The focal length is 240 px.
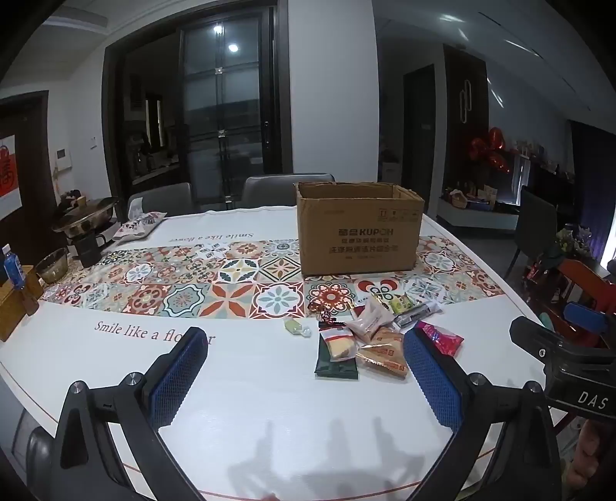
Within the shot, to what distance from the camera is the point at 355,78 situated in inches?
47.44

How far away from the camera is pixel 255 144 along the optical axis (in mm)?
1522

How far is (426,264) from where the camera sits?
1.602 feet

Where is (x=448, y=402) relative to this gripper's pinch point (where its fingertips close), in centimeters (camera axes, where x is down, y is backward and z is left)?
(1.3, 7.1, -4.9)

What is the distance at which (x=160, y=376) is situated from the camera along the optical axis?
2.56 inches

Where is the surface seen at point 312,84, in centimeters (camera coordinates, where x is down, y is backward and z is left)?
(-116.1, -122.7, -4.6)

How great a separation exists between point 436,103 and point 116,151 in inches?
134.54

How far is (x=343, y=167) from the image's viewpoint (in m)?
1.537

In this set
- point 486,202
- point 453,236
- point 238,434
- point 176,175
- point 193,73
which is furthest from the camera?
point 176,175

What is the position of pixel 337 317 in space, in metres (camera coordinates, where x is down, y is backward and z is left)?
(0.086, -0.363, -0.050)

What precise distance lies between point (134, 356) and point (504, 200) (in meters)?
3.720

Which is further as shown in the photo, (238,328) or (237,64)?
(237,64)

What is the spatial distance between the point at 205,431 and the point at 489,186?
3.178 meters

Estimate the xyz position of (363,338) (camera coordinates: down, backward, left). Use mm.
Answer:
(105, -309, -80)

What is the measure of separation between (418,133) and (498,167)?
134.0 cm

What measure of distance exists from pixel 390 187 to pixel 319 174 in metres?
0.457

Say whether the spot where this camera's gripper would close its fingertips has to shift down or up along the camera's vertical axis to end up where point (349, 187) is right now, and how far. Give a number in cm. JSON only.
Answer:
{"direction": "up", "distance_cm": 20.3}

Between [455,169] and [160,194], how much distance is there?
2.851 m

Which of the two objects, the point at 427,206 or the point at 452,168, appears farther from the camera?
the point at 427,206

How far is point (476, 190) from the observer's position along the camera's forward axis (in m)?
2.220

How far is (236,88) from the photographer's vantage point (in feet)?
4.249

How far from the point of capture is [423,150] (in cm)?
274.0

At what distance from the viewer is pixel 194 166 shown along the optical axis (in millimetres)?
1571

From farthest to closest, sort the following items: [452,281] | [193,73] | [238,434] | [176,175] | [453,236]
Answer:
1. [176,175]
2. [193,73]
3. [453,236]
4. [452,281]
5. [238,434]

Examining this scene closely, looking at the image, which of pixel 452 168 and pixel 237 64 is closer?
pixel 237 64

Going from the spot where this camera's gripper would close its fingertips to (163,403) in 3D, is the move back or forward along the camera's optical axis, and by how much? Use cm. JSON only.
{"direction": "back", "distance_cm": 7.0}

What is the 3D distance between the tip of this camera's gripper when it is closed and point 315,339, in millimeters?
209
